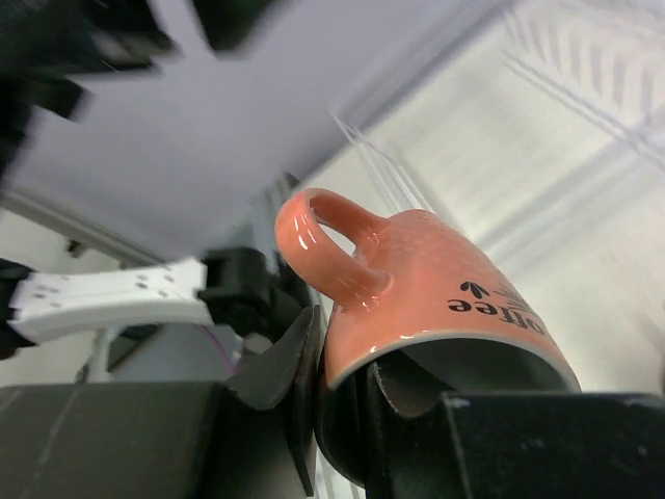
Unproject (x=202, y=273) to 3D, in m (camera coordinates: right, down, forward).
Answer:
(-0.151, 0.019, 0.443)

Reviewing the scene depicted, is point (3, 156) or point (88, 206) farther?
point (88, 206)

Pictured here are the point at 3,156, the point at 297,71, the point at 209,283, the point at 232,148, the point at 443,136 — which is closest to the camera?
the point at 3,156

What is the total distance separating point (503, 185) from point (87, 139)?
1.887 ft

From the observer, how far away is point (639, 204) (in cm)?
35.6

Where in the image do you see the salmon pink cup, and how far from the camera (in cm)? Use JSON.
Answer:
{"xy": [416, 276], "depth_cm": 11.2}

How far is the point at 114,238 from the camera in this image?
0.700m

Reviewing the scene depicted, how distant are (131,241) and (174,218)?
0.083 m

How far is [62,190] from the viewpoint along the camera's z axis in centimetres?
63.9

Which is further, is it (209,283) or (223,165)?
(223,165)

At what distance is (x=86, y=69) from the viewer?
0.662 feet

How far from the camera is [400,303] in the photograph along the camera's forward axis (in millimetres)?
103

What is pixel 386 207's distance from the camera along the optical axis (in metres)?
0.545

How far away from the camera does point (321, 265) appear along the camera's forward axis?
0.335 feet

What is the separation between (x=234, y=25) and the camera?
0.207 meters

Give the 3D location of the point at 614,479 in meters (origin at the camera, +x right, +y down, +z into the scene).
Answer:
(0.020, 0.016, 0.030)

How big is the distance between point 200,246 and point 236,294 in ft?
1.314

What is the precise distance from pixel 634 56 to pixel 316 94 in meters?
0.404
